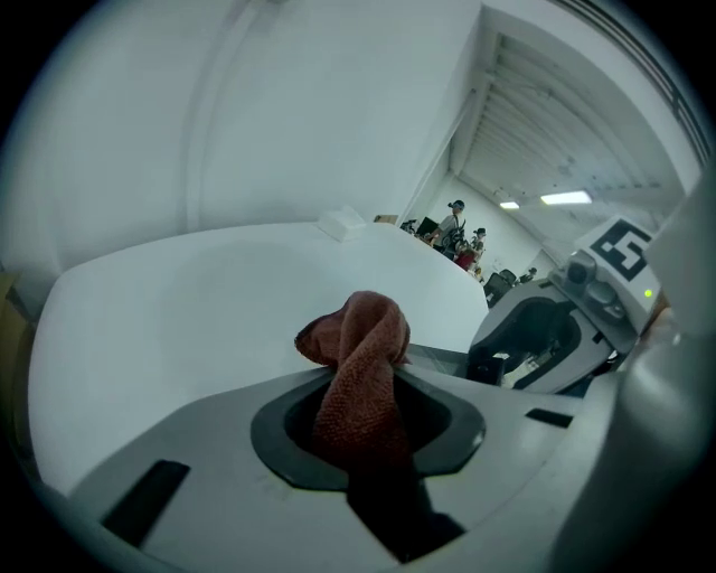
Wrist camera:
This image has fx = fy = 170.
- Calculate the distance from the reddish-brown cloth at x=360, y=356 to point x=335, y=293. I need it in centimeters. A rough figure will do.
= 19
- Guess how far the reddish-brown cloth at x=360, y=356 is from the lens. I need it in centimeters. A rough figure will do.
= 9
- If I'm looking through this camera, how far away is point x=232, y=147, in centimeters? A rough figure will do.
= 22
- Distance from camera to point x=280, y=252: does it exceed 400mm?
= nope
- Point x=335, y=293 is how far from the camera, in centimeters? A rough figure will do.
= 27
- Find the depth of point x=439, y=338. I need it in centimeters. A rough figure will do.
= 29
